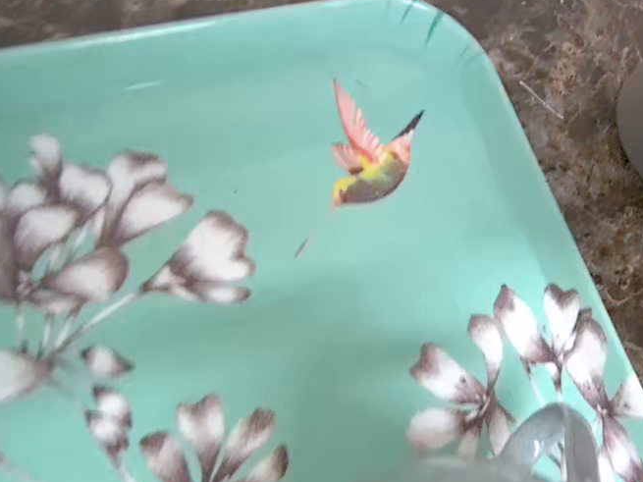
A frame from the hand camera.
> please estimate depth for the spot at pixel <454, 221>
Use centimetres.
About 27.8 centimetres from the camera.
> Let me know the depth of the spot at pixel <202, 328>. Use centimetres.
Roughly 24.7 centimetres from the viewpoint.
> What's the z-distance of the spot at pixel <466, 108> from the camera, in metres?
0.297 metres, roughly.
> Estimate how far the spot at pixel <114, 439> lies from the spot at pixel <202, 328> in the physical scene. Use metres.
That's roughly 0.042 metres.
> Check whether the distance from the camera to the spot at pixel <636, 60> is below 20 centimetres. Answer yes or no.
no
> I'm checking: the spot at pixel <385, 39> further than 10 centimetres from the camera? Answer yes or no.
yes
